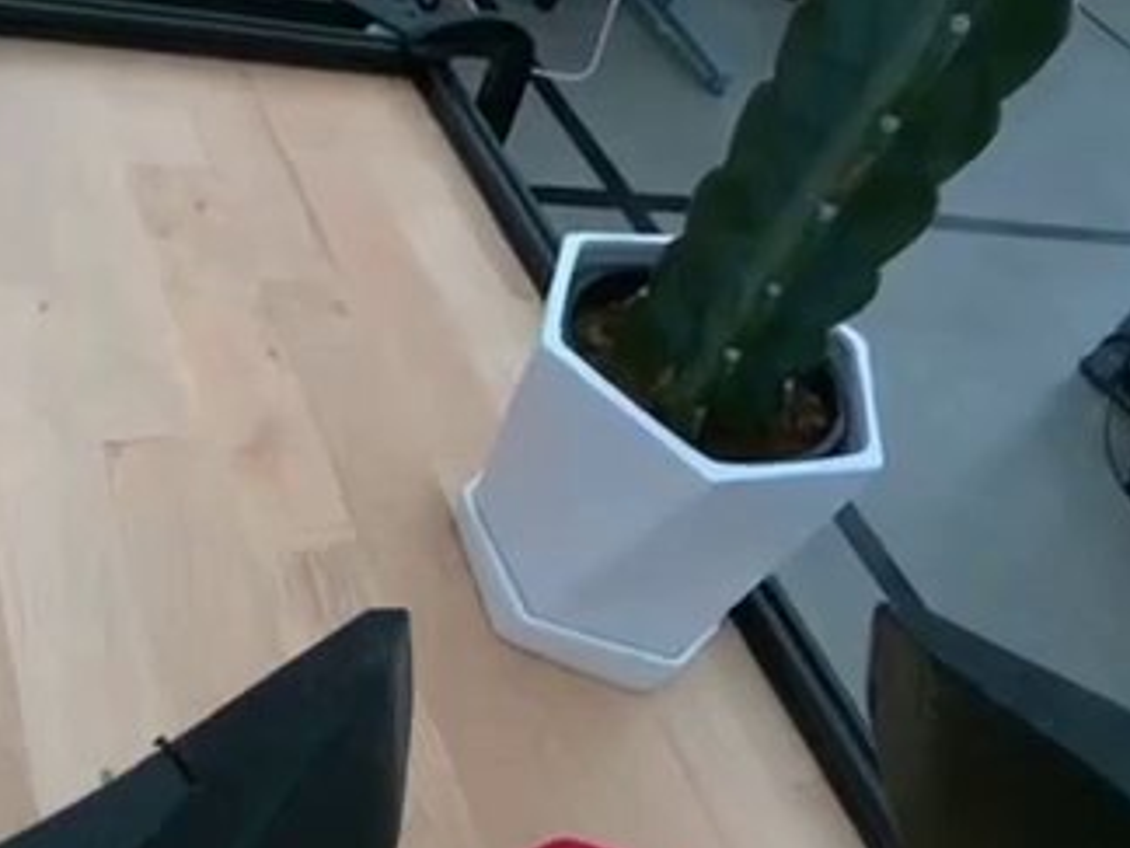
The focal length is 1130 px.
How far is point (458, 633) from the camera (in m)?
0.459
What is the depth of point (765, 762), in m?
0.469
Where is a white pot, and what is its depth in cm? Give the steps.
Pixel: (629, 535)
Endpoints: (512, 408), (811, 533)
Size in pixels = √((811 - 512)² + (533 - 408)²) = 324 px
Real size ≈ 11.8 cm
Distance = focal length · real size / size in pixels = 1130 · 11.8 / 324 = 41.2 cm
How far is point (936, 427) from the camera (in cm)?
236.8
